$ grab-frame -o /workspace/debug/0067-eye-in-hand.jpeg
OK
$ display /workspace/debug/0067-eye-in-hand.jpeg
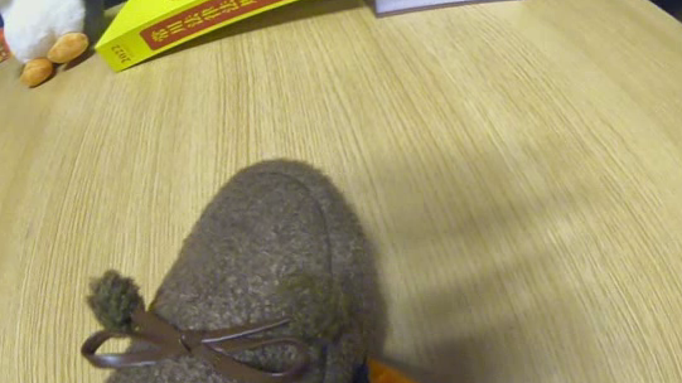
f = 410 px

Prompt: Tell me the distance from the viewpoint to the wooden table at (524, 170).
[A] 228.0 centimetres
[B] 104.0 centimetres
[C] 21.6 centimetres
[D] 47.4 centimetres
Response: C

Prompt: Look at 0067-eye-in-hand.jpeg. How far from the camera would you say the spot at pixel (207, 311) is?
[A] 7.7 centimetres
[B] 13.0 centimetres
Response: B

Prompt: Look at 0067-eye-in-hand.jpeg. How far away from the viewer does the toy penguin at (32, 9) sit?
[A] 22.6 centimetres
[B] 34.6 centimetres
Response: B

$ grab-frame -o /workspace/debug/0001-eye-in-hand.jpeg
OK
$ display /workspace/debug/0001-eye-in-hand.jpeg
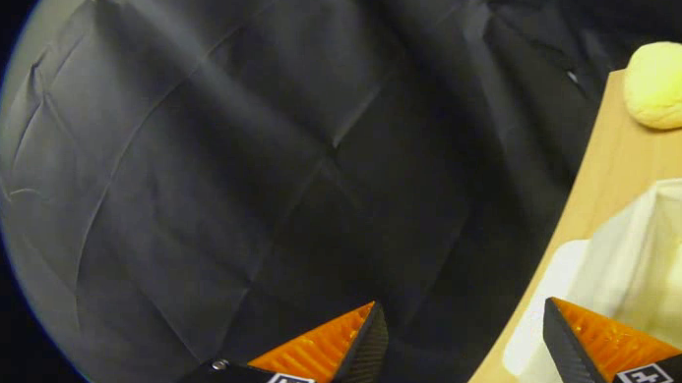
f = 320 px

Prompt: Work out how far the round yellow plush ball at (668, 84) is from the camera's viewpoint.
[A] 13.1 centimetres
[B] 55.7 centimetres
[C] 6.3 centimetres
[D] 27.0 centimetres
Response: D

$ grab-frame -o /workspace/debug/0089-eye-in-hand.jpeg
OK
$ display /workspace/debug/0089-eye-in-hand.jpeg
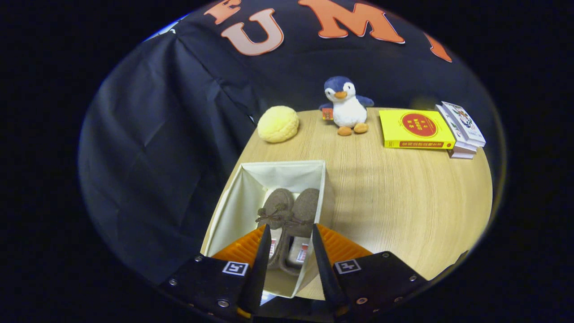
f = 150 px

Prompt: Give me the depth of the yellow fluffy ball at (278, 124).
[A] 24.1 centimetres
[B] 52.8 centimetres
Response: B

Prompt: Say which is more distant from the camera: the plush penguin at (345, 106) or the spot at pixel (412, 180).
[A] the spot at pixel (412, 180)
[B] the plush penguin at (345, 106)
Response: B

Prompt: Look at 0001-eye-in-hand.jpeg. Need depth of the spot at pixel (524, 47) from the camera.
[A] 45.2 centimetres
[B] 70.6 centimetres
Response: B

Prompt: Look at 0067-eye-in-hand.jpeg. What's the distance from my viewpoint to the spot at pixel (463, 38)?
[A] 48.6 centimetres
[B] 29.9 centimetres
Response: B

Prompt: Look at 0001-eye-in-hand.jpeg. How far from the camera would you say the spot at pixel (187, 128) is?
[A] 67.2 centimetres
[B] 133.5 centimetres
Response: A

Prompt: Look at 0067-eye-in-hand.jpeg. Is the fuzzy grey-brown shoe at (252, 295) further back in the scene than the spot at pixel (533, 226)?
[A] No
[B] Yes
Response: A

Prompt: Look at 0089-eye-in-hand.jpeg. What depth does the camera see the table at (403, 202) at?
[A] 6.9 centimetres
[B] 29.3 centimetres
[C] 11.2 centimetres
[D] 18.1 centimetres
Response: B

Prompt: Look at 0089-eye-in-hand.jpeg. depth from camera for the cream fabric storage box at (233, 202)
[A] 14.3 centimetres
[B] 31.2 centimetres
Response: B

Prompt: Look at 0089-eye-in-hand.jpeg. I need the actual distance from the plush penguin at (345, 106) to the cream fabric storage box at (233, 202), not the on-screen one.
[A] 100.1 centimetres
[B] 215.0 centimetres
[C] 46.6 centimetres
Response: C

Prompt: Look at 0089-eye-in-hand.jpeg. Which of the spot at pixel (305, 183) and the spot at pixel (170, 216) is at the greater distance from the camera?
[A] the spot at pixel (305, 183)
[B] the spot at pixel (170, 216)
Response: B

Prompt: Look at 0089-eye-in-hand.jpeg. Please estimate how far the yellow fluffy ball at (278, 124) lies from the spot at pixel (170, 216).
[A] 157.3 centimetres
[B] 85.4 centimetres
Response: B

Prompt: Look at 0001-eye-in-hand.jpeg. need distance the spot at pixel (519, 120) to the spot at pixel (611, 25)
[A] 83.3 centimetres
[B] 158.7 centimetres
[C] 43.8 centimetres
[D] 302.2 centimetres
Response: C

